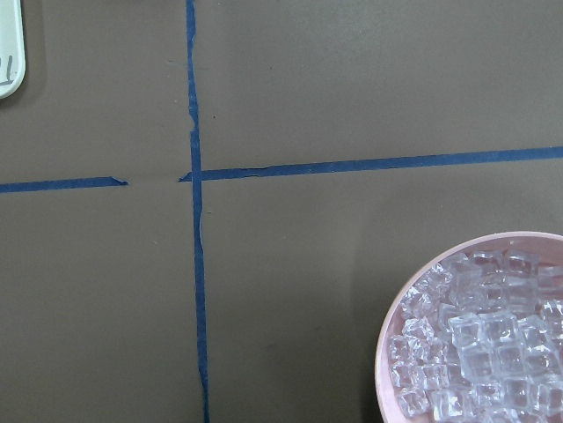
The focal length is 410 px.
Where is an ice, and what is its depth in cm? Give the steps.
Location: (413, 401)
Edge pixels: (400, 405), (425, 397)
Size in pixels = sqrt((425 - 400)**2 + (405 - 397)**2) = 26 px
Physical size ~ 2.2 cm
Distance from the camera = focal length * physical size / size in pixels = 410 * 2.2 / 26 = 34.7 cm
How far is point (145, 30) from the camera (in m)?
0.421
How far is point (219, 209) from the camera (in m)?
0.408
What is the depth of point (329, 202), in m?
0.393
